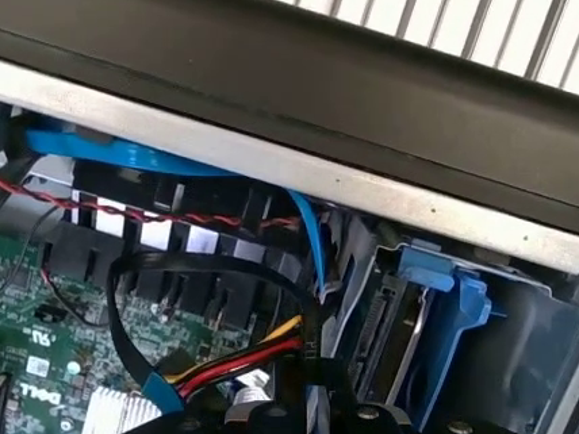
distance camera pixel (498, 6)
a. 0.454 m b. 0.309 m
b
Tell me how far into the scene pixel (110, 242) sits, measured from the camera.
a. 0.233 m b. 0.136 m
a
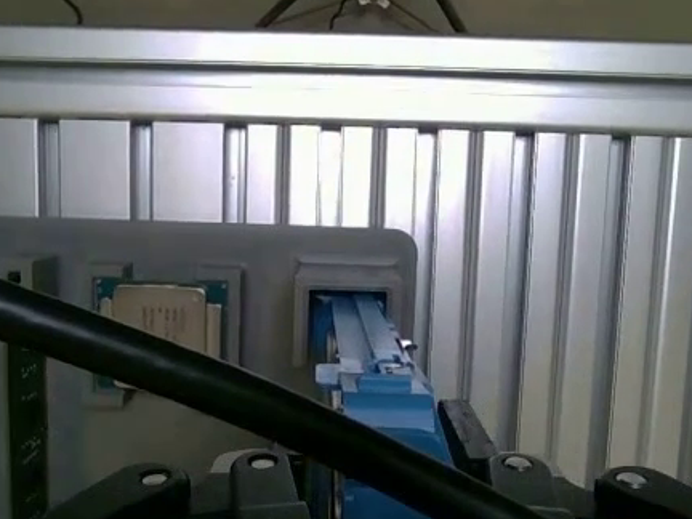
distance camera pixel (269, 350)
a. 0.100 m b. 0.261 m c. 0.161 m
b
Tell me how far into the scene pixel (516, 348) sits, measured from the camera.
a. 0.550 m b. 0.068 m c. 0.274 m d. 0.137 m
c
